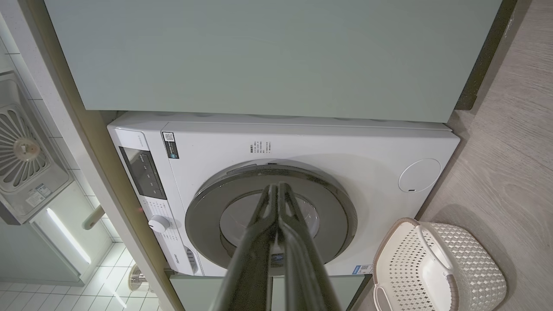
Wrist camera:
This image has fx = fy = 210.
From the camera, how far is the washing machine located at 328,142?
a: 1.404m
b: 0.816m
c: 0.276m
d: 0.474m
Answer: d
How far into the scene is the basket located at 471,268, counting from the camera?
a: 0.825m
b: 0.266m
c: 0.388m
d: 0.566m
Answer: c
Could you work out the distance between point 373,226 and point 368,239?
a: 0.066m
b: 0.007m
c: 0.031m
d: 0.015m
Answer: a
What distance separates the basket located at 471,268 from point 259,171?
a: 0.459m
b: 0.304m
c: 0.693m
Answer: a
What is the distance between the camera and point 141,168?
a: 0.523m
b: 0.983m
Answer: a
